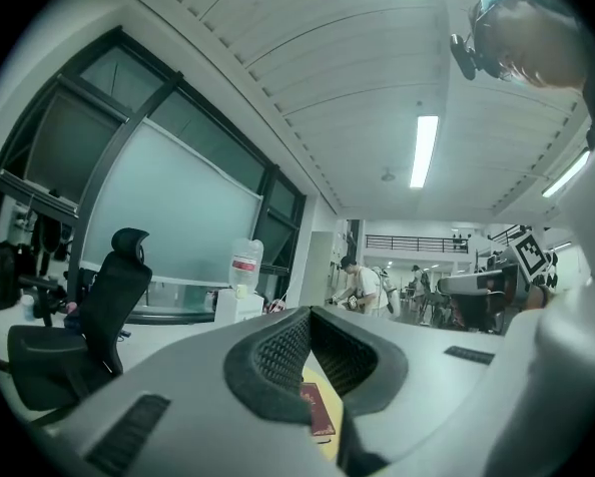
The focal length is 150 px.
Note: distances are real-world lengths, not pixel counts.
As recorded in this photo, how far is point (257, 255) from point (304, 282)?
134.9cm

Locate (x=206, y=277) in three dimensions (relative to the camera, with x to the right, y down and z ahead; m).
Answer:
(-0.972, 0.413, 1.485)

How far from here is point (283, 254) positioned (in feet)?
8.875

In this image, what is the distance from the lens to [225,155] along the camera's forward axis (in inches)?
63.94

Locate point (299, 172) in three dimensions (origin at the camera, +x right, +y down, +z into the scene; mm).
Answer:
(17, -1040, 2289)

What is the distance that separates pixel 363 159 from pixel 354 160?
0.470 feet

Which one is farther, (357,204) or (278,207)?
(357,204)

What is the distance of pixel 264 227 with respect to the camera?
223.5 cm

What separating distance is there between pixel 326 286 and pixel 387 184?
2100mm

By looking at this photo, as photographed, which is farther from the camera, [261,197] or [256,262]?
[261,197]

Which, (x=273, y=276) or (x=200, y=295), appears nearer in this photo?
(x=200, y=295)

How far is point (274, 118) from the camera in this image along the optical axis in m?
1.553

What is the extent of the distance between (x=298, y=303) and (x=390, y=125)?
280.9cm

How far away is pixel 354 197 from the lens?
3.155 m

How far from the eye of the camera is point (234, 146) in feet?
5.596

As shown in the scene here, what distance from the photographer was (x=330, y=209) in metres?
3.407

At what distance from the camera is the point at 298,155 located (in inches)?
81.49

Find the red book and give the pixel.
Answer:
[319, 407]
